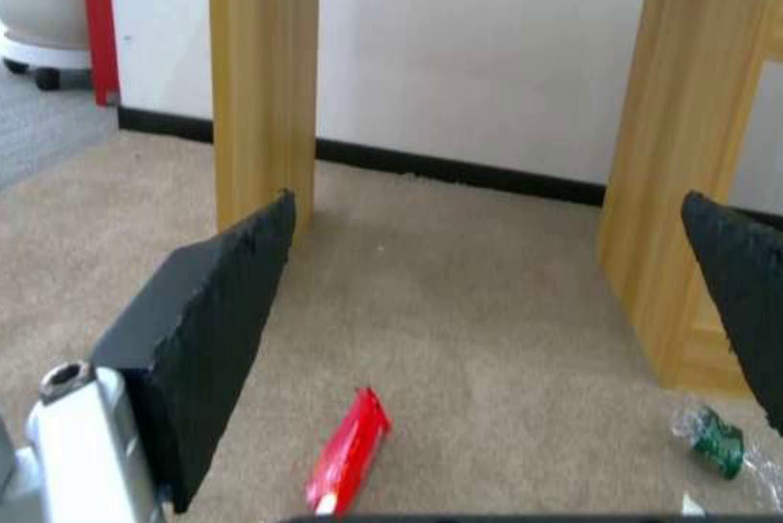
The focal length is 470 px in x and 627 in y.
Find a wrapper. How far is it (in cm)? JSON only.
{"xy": [349, 451], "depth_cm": 48.2}
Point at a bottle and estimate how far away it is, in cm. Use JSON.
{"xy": [725, 445], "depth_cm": 57.0}
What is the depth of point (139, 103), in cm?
121.1
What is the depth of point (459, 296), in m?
0.84
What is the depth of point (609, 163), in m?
1.26
